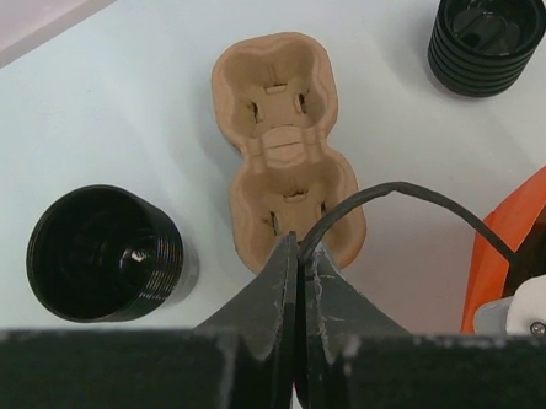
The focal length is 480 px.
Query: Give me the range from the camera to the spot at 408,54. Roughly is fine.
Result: Roughly 47 cm.
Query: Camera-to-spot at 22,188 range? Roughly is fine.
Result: Roughly 49 cm.
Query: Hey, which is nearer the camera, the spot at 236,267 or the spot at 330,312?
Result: The spot at 330,312.
